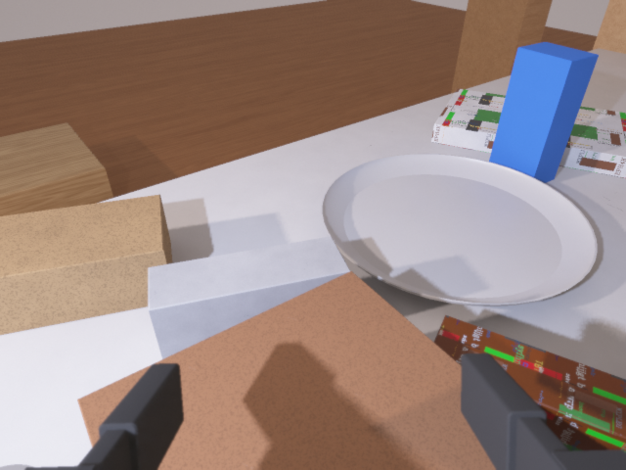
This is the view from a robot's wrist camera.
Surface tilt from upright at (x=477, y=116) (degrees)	90 deg
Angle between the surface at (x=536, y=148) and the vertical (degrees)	0 deg
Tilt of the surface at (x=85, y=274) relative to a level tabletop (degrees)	90 deg
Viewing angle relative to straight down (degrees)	54 deg
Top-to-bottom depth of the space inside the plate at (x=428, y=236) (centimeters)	1.6 cm
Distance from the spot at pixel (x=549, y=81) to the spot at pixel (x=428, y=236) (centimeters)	21.1 cm
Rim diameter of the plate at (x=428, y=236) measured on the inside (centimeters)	26.3 cm
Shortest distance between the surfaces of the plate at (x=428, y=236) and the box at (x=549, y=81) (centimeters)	0.9 cm
